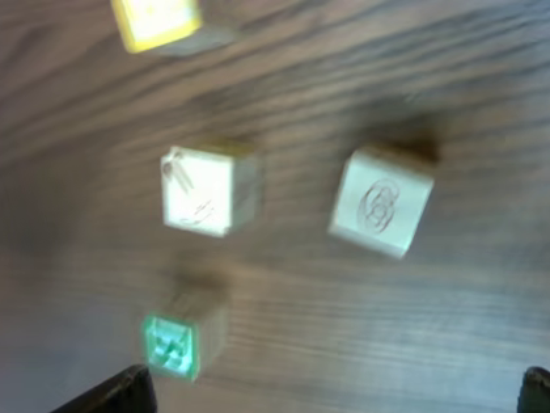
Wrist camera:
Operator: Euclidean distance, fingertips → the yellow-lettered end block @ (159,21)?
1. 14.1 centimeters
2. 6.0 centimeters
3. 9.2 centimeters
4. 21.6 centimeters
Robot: 1
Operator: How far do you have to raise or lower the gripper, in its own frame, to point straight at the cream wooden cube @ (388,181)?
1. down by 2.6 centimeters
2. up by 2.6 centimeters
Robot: 2
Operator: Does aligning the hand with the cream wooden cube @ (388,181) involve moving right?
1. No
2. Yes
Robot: 2
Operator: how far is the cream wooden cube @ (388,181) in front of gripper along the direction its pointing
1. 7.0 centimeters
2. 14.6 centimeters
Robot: 1
